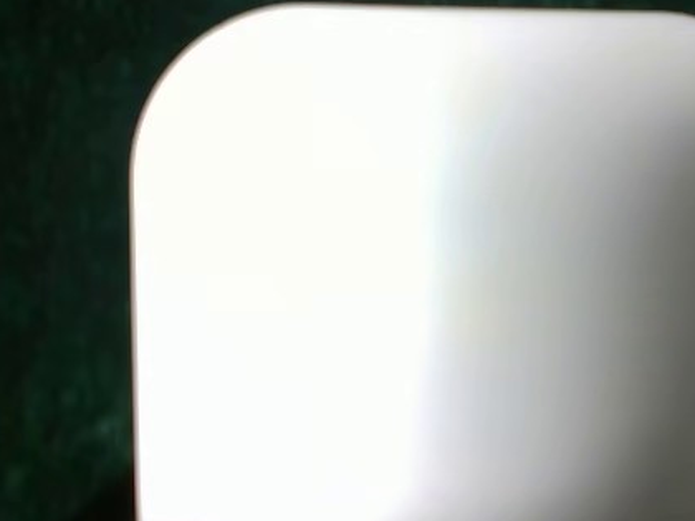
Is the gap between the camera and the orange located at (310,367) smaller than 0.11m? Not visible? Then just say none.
none
Is the gap between the camera and the block located at (469,316) smaller than 0.2m? Not visible? Then just say none.
yes
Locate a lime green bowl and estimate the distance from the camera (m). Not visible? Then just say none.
none
